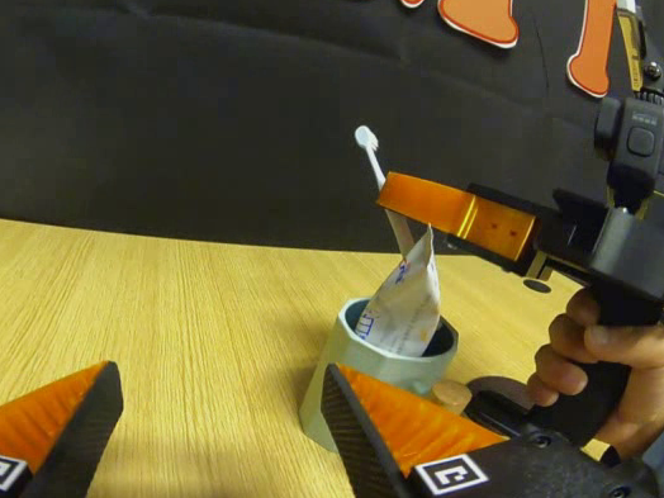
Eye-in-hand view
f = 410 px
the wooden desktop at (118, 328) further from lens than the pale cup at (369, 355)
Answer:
Yes
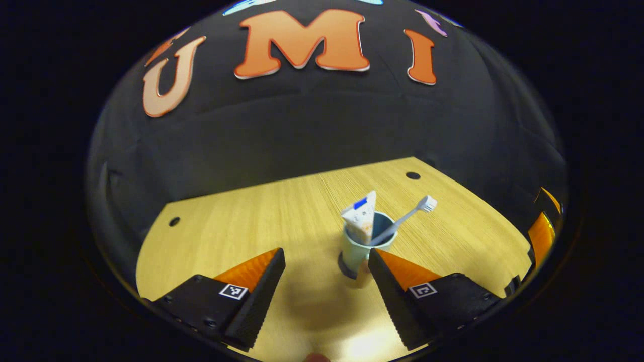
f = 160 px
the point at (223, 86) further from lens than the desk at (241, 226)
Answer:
No
